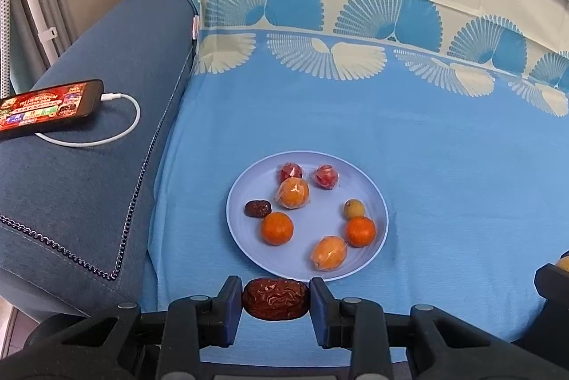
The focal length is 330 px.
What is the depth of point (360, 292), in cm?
35.9
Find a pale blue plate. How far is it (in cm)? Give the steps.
Position in the image: (243, 192)
Edge pixels: (226, 199), (387, 232)
Span in the image = sqrt((387 - 226)^2 + (232 - 199)^2) = 164 px
Real span ≈ 20.2 cm
Distance from the camera = focal length * real span / span in the image = 330 * 20.2 / 164 = 40.6 cm
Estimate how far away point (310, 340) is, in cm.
32.7
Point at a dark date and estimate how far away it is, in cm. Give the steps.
Position in the image: (258, 209)
Edge pixels: (244, 209), (271, 209)
Span in the image = 271 - 244 = 27 px
Real span ≈ 3.3 cm
Distance from the camera = focal length * real span / span in the image = 330 * 3.3 / 27 = 40.3 cm
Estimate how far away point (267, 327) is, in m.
0.335
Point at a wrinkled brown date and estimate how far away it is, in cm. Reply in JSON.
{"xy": [274, 300], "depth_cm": 13.3}
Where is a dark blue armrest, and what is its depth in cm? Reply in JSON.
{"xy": [78, 174], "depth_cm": 28.4}
